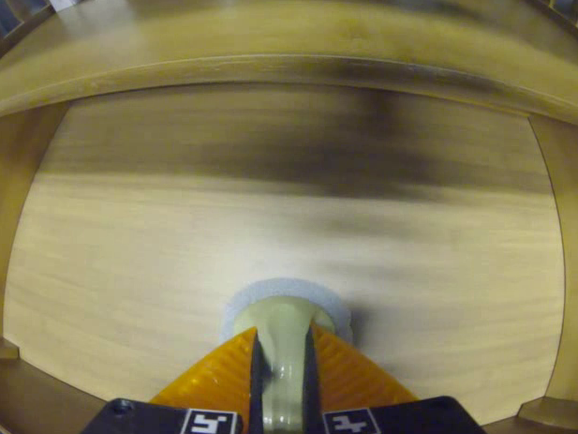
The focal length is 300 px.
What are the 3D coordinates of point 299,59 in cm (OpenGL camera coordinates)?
(0.4, 6.8, -10.0)

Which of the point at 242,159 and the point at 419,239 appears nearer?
the point at 419,239

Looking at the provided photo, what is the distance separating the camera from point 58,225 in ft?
0.681

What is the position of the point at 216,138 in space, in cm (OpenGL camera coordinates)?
(-5.6, 7.0, -22.3)

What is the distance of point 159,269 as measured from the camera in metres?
0.191

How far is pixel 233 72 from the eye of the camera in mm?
106

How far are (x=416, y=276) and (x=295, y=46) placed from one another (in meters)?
0.167

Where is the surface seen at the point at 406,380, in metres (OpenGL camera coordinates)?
(0.075, -0.121, -0.156)

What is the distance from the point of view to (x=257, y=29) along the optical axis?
109mm

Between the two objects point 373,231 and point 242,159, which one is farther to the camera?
point 242,159

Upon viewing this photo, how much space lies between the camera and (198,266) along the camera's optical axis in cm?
19.1

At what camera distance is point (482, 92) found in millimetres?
96

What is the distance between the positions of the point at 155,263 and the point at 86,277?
0.067 m

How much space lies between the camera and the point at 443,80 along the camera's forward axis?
9.6 centimetres

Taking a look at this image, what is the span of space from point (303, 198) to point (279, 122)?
74 mm

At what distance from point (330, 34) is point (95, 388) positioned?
0.296 metres

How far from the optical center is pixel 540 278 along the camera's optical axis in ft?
0.553

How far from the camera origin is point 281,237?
0.195 metres

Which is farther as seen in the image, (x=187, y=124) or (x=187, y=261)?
(x=187, y=124)

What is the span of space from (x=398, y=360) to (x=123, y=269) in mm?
200

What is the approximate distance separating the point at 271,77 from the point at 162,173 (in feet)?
0.472
